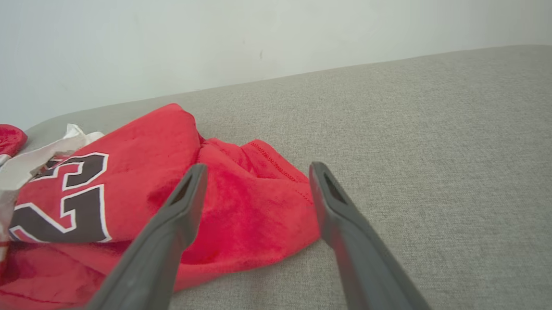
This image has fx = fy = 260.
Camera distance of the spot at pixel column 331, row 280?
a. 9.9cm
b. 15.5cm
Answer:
b
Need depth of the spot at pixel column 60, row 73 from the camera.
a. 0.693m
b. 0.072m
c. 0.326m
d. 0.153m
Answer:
a
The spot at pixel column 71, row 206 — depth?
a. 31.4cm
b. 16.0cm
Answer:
b
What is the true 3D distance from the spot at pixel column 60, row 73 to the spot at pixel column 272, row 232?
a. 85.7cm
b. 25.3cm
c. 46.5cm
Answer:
a
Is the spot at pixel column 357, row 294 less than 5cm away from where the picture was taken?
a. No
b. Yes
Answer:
a
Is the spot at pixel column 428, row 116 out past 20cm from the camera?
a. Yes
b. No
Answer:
a
